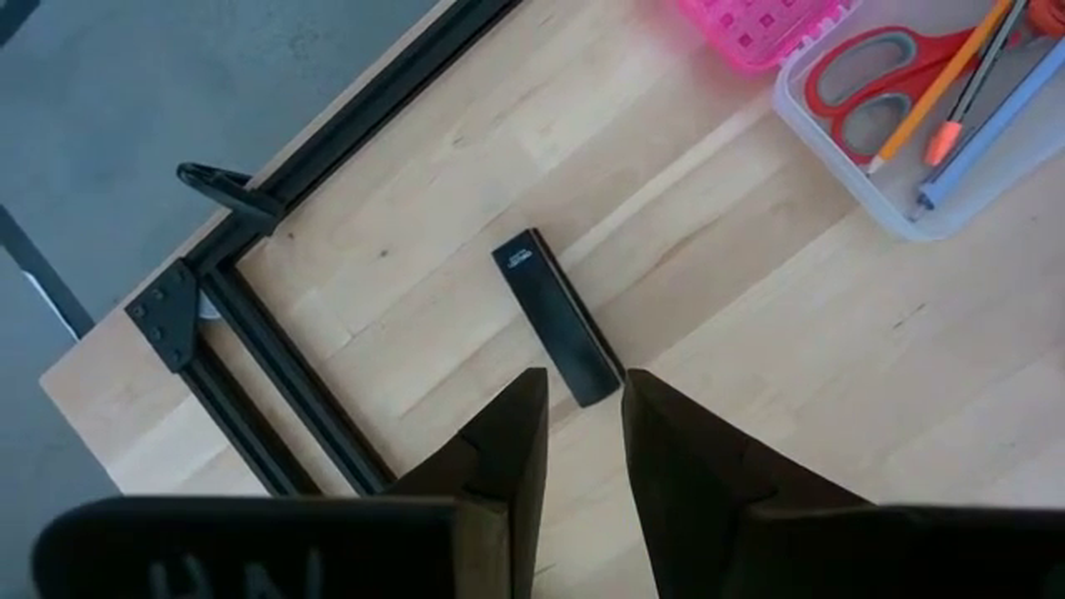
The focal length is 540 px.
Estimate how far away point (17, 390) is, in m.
1.381
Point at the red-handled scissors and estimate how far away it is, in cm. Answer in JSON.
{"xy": [896, 89], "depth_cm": 32.8}
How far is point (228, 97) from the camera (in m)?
1.256
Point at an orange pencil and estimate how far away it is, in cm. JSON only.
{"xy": [896, 142], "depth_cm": 32.6}
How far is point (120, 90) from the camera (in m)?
1.295
